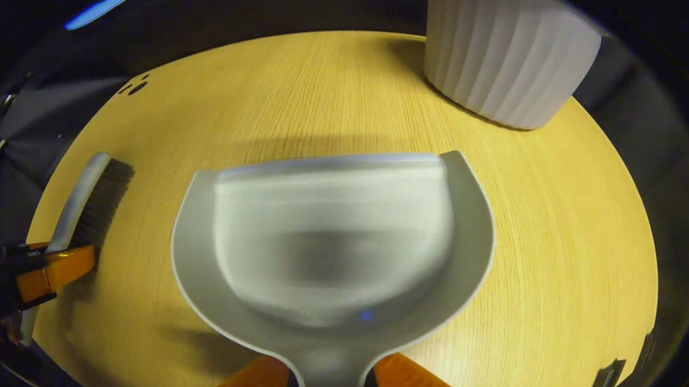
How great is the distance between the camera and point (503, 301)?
0.514 feet

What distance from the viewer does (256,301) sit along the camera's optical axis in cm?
14.6

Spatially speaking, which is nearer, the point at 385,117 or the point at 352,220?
the point at 352,220

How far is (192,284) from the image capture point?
119 mm

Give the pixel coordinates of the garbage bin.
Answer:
(502, 47)

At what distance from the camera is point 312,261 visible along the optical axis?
162 mm

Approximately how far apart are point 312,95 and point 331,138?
3.51 inches

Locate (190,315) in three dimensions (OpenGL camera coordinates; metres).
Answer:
(-0.129, -0.110, -0.156)

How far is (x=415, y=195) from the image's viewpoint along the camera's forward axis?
0.177 metres

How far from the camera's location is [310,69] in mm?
323

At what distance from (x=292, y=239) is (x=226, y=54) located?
45.9cm

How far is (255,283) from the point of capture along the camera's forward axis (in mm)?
154

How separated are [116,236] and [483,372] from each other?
404 millimetres

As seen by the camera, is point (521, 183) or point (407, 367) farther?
point (521, 183)

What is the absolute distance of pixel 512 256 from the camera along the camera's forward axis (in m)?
0.176

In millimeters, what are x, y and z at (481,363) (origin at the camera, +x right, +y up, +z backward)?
(113, -143, -131)

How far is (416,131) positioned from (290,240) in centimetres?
17.9

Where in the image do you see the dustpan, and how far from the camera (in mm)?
(329,243), 167 mm

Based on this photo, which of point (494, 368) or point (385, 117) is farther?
point (385, 117)
